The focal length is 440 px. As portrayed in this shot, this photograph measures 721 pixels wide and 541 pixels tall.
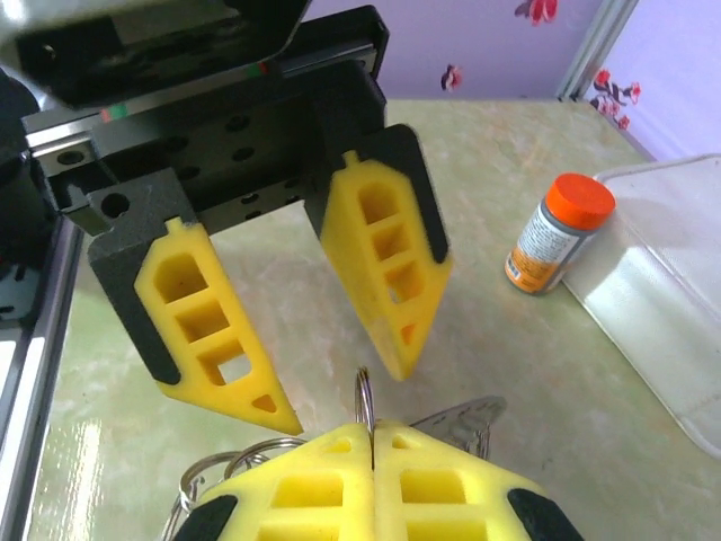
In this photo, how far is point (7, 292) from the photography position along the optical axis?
33.6 cm

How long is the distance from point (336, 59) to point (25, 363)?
324mm

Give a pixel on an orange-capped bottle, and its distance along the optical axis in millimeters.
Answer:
(558, 231), 361 millimeters

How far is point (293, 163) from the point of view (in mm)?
149

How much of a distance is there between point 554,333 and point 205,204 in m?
0.347

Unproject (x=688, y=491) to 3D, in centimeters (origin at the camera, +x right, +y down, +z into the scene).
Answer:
(24.0, 16.3, 32.1)

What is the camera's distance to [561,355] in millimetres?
382

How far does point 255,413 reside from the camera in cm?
11.3

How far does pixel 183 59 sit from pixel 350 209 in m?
0.052

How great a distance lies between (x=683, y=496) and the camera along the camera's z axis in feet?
1.043

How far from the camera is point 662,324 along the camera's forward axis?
1.135 feet

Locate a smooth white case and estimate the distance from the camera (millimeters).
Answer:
[665,339], 346 millimeters

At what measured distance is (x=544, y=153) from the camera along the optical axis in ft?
1.931

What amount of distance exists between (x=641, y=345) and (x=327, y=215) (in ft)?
1.129

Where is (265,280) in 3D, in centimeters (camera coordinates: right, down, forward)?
(-8.7, 0.8, 38.8)

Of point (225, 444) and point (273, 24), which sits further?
point (225, 444)

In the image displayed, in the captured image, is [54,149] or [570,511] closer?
[54,149]

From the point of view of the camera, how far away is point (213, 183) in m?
0.136

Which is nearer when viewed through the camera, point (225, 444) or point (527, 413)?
point (225, 444)
